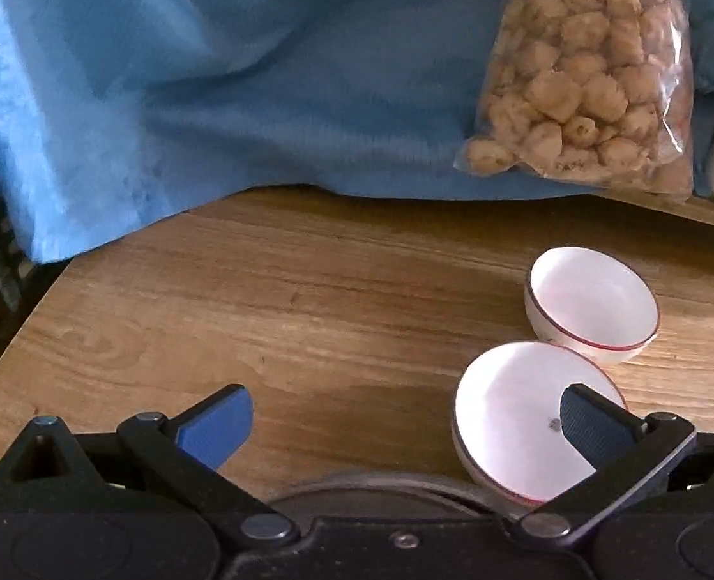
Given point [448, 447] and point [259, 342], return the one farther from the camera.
Point [259, 342].
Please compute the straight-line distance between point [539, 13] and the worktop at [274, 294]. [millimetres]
Approximately 236mm.
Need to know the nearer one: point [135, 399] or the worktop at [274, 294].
Point [135, 399].
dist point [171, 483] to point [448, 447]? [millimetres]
Approximately 178mm.
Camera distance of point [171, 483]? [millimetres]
Approximately 71mm.
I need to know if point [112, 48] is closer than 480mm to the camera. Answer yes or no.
Yes.
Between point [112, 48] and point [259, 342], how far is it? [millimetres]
Approximately 216mm.
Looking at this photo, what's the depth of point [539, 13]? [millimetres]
Approximately 231mm.
